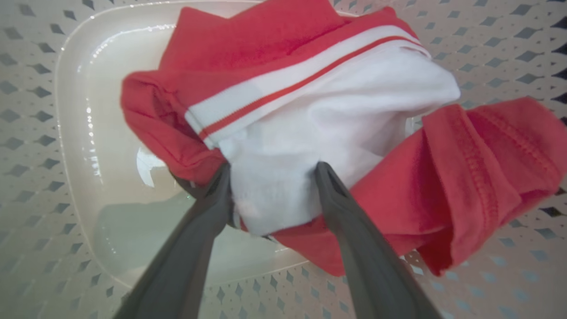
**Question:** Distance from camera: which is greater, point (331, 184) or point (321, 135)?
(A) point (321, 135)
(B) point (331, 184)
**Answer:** A

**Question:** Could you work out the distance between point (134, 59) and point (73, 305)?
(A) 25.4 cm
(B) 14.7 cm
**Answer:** B

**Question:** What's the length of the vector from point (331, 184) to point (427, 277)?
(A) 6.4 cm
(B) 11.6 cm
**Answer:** B

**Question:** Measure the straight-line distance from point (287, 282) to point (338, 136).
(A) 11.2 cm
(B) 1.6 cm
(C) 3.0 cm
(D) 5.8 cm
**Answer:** A

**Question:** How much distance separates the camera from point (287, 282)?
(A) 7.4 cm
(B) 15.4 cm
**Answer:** B

